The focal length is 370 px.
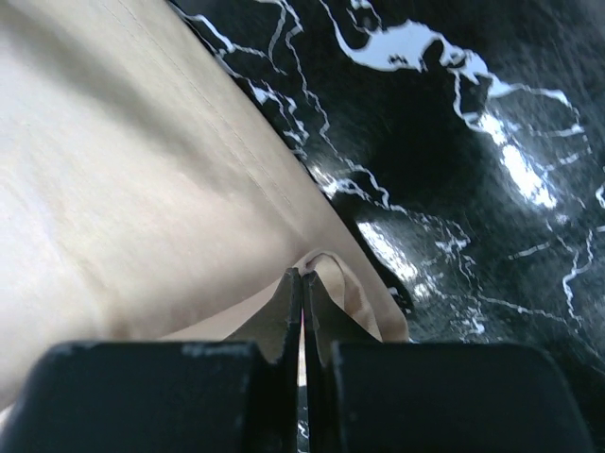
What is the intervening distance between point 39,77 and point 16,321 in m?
0.225

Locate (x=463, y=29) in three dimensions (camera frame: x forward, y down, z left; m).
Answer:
(0.120, -0.066, -0.052)

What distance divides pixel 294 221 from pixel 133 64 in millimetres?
99

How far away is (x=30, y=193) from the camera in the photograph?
225 millimetres

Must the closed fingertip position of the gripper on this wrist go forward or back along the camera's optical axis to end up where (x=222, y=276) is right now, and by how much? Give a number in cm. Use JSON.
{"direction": "forward", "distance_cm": 5.8}

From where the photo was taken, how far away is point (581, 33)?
0.365 ft

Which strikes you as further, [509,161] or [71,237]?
[71,237]

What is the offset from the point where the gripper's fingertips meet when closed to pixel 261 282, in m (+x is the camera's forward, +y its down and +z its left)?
(0.051, 0.009, 0.022)

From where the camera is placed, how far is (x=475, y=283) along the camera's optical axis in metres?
0.161

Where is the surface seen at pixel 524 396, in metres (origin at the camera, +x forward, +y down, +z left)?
(0.031, 0.014, -0.019)

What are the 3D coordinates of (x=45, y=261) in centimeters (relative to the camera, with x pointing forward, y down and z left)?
(25.1, 2.2, 17.9)

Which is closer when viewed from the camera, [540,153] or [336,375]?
[336,375]

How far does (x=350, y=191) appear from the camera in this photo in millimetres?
159

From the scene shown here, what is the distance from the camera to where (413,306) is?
177mm

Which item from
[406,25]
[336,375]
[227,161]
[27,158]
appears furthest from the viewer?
[27,158]

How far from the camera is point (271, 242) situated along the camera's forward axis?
0.183 metres

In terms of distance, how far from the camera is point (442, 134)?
137 millimetres

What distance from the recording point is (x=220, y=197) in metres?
0.179

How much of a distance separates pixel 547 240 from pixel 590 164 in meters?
0.031

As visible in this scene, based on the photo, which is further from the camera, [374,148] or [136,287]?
[136,287]

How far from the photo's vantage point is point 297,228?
0.175 meters

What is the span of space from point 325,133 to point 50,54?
5.37 inches

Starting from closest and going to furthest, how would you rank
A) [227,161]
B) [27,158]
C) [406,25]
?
1. [406,25]
2. [227,161]
3. [27,158]

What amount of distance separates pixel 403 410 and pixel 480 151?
0.127 m

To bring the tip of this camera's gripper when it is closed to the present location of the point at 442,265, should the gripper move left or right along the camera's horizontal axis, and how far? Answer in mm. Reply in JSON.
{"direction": "right", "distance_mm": 62}

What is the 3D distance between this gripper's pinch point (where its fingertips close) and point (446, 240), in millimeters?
63

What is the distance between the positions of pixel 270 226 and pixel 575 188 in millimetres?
124
